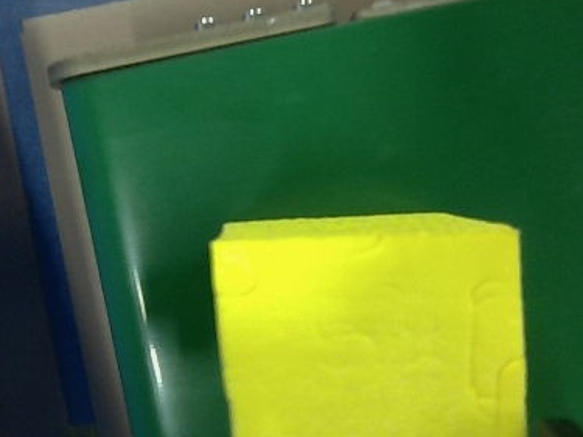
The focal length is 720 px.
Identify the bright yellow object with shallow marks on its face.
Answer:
It is a block that looks like it is made of foam.
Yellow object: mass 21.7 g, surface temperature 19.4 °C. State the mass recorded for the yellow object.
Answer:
The recorded mass of the yellow object is 21.7 g.
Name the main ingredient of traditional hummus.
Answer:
Chickpeas
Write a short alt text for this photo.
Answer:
A bright yellow block sits on a smooth green surface with a metal frame at its edge.
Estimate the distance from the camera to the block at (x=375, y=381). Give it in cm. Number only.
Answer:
15.0
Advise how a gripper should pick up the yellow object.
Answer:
Grip it gently by two opposite sides, as it looks soft and could dent.
